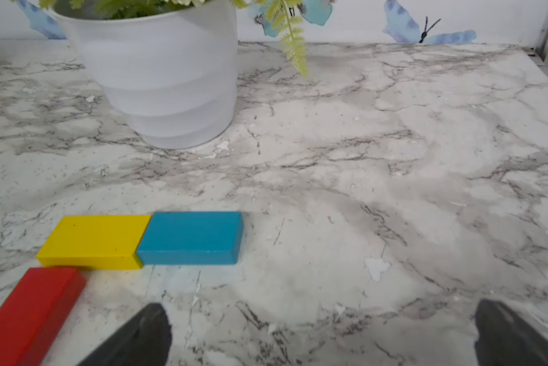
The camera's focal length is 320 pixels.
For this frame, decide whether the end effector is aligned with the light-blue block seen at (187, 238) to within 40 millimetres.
No
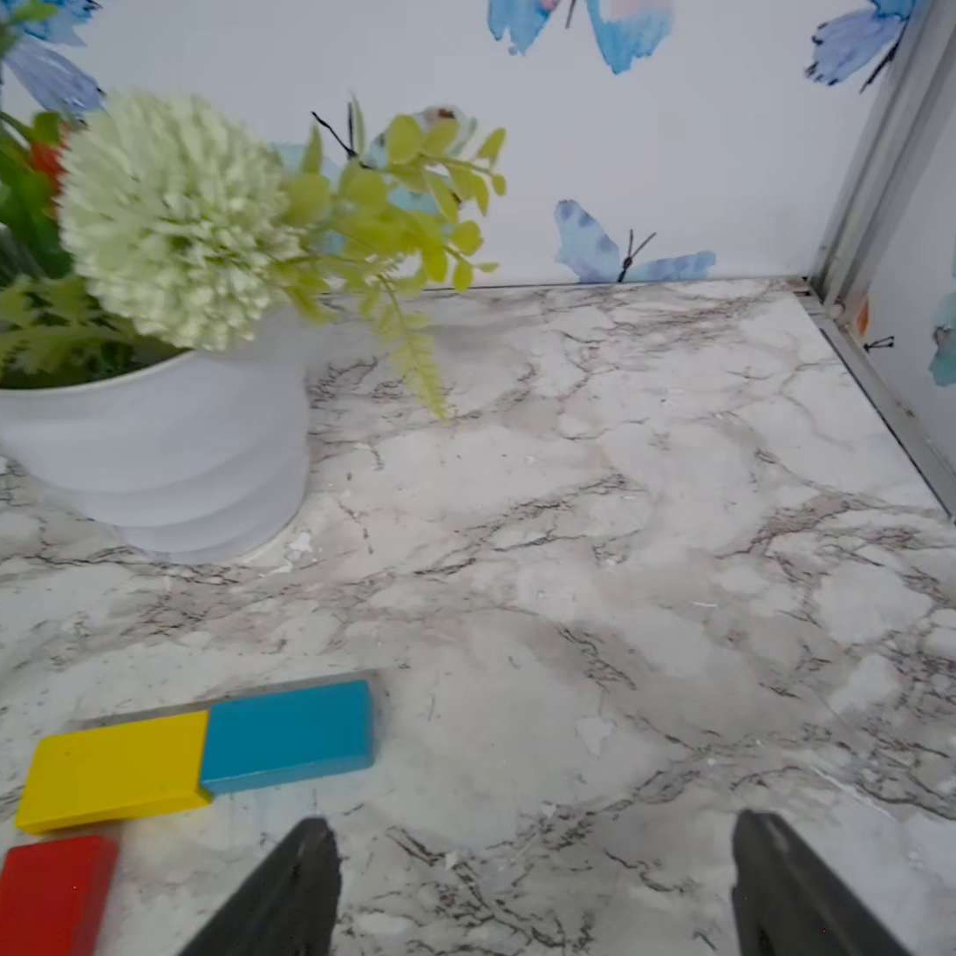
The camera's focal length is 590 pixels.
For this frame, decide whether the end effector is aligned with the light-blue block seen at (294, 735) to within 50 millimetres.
No
